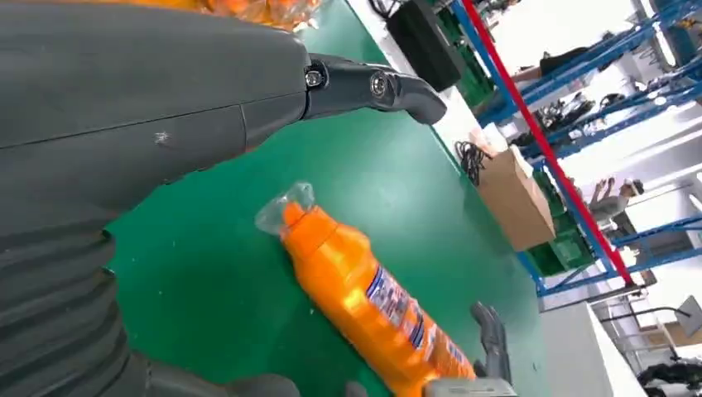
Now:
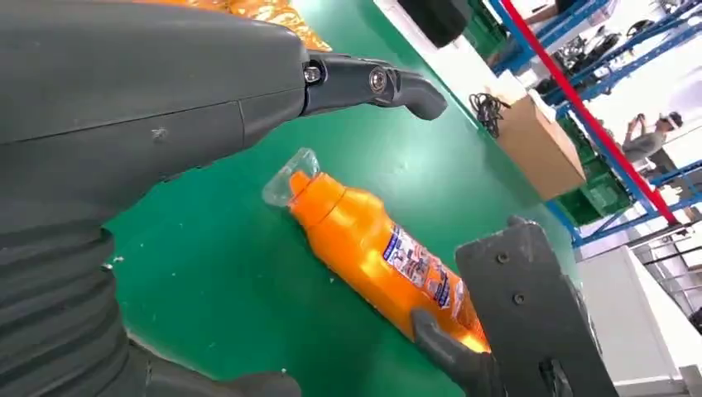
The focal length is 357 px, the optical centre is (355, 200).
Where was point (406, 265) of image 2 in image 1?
[386, 304]
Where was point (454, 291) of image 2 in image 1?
[428, 334]
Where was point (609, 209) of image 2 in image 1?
[573, 264]
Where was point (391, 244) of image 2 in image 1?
[375, 283]
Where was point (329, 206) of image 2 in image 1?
[319, 240]
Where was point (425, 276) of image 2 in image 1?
[403, 317]
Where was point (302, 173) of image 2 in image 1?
[297, 204]
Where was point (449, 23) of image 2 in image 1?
[444, 73]
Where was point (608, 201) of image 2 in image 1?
[573, 256]
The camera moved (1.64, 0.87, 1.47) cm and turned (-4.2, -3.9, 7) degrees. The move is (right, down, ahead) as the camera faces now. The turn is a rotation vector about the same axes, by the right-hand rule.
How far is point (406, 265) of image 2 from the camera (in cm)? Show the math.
Same point in image 1: (386, 304)
Lens distortion: small
Corrected for the turn = (386, 304) rotated by (4.2, 3.9, -7) degrees = (421, 271)
Disparity in x = 421 - 406 = 15 px
Pixels from centre = 421 - 355 = 66 px
Depth = (focal length * move right - pixels from centre * move ahead) / disparity = (357 * 1.64 - 66 * 1.47) / 15 = (585.48 - 97.02) / 15 = 488.46 / 15 = 32.6 cm
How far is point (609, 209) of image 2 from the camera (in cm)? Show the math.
Same point in image 1: (573, 264)
Lens distortion: small
Corrected for the turn = (573, 264) rotated by (4.2, 3.9, -7) degrees = (611, 210)
Disparity in x = 611 - 609 = 2 px, too small to triangulate
Estimated depth ~ 235.0 cm
